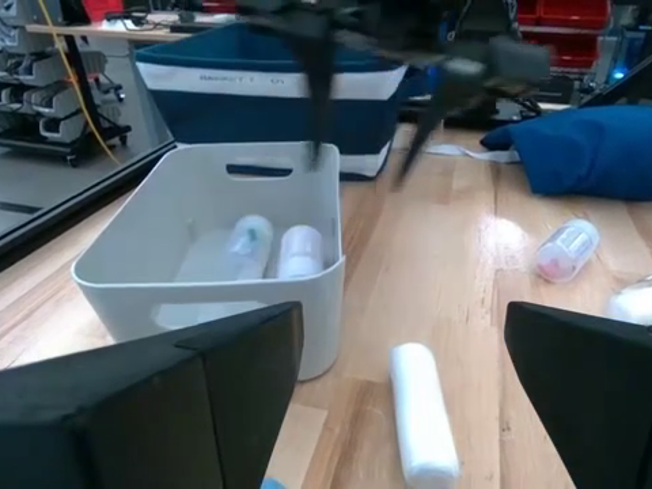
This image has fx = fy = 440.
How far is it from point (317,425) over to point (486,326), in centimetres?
It comes to 13.4 centimetres.

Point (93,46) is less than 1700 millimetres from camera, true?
nope

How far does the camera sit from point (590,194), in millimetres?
Looks like 443 millimetres.

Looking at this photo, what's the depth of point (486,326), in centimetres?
About 29.1 centimetres from the camera.

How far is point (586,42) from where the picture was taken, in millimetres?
Roughly 3242 millimetres from the viewpoint.

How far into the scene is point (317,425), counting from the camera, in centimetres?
23.6 centimetres from the camera.

